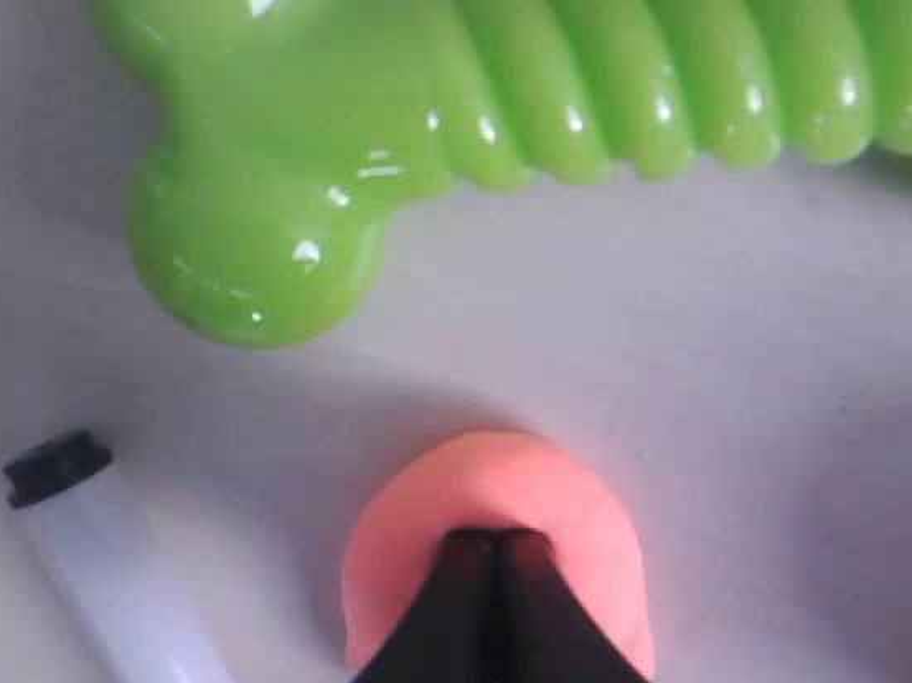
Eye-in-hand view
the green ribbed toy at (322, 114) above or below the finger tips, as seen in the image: above
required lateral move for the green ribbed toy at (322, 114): left
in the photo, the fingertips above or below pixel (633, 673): above
